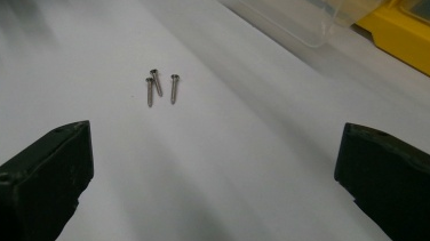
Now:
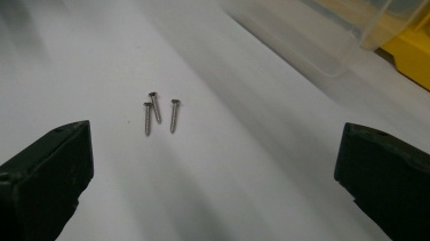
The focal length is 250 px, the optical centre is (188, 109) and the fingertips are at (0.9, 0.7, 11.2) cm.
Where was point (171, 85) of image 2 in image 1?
[171, 63]
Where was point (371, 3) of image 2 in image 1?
out of view
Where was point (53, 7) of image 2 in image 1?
[59, 1]
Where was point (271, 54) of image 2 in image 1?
[261, 35]
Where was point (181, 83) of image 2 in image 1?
[179, 61]
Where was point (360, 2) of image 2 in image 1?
out of view
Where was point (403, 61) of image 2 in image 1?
[380, 36]
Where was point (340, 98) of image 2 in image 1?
[325, 70]
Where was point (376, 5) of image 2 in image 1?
out of view
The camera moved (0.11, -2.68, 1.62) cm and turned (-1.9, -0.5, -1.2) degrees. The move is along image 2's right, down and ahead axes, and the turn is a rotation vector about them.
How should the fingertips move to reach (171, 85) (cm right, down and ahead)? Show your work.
Match in image 1: (171, 63)
Lens distortion: small
Without the rotation = (171, 63) rotated by (1.9, 0.5, 1.2) degrees = (174, 54)
Disparity in y = 54 - 85 = -31 px
Pixels from centre = 54 - 109 = -55 px
Depth = (focal length * move down - pixels from centre * move ahead) / disparity = (250 * (-2.68) - (-55) * 1.62) / (-31) = (-670 - (-89.1)) / (-31) = -580.9 / (-31) = 18.7 cm
Right of the camera = (x - centre x) * depth / focal length = (171 - 188) * 18.7 / 250 = -1.3 cm
Down from the camera = (y - centre y) * depth / focal length = (85 - 109) * 18.7 / 250 = -1.8 cm
From the fingertips = (right, down, depth) - fingertips = (-1.3, -1.8, 18.7) - (0.9, 0.7, 11.2) = (-2.2, -2.5, 7.5) cm
If I closed now, would that point be between the fingertips? no
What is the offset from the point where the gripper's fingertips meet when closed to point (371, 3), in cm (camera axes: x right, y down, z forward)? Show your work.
Match in image 1: out of view, so can't triangulate
Depth: about 18.1 cm
Right of the camera: about 13.4 cm
Down from the camera: about -7.8 cm
From the fingertips = (right, down, depth) - fingertips = (13.4, -7.8, 18.1) - (0.9, 0.7, 11.2) = (12.5, -8.5, 6.9) cm
If I closed now, would that point be between the fingertips? no
